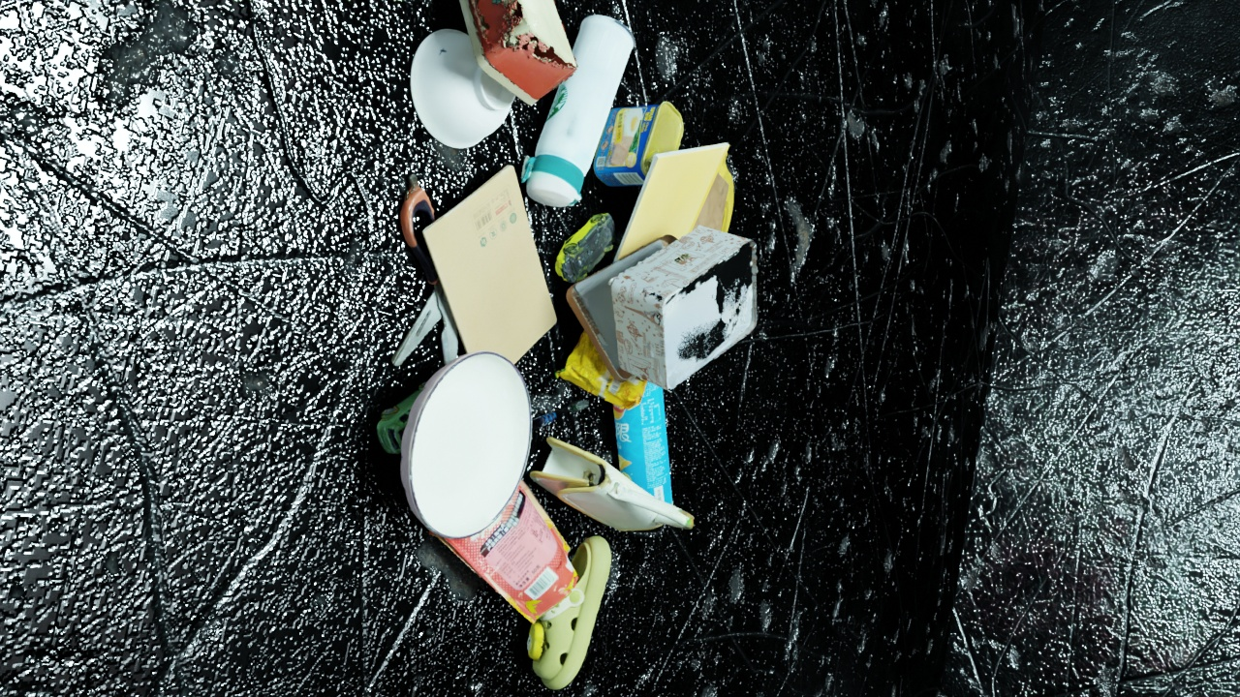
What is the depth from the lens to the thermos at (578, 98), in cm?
102.1
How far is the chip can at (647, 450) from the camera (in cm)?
118.6
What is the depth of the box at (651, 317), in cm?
106.3
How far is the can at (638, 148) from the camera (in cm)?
110.3
